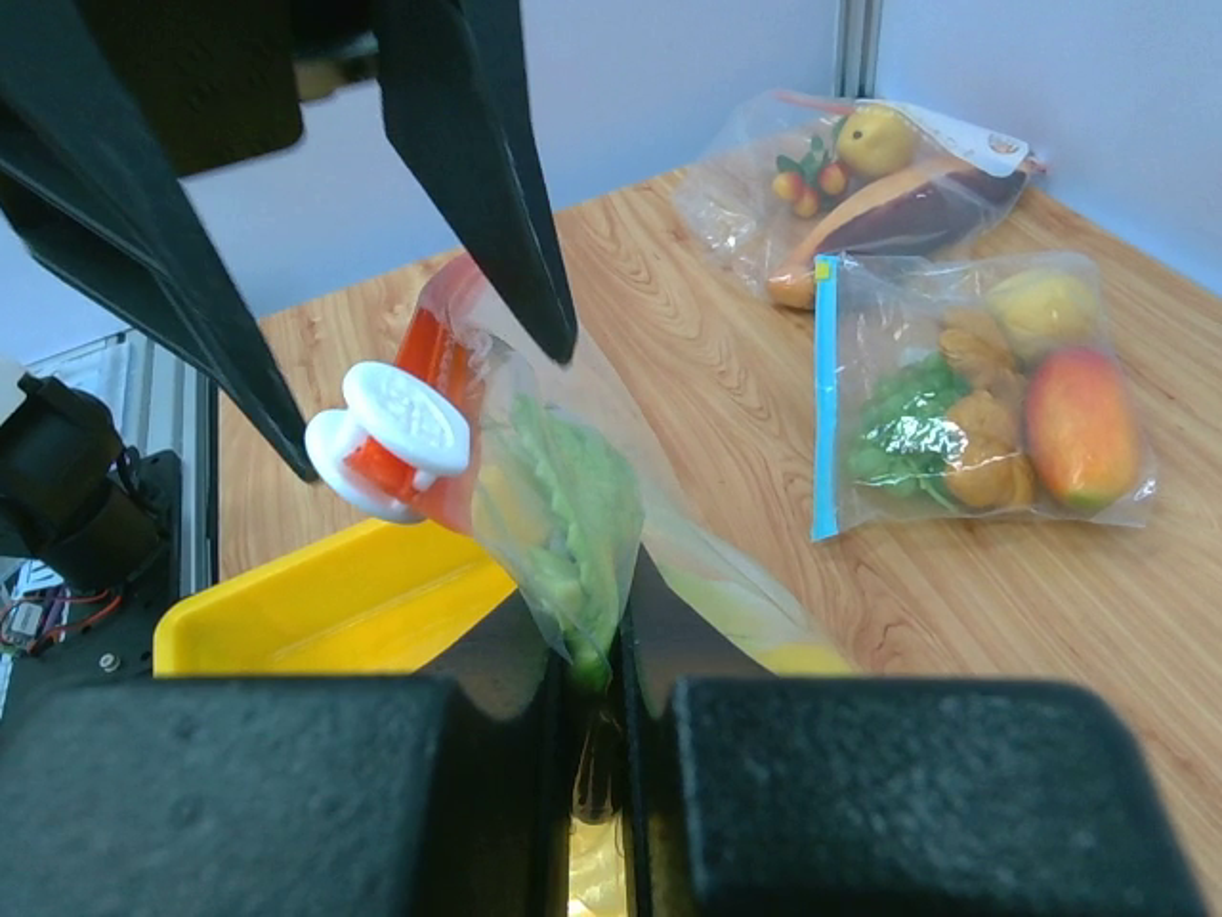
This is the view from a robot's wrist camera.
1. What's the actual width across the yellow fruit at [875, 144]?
around 61 millimetres
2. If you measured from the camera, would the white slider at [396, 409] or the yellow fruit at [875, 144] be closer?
the white slider
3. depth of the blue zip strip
around 416 millimetres
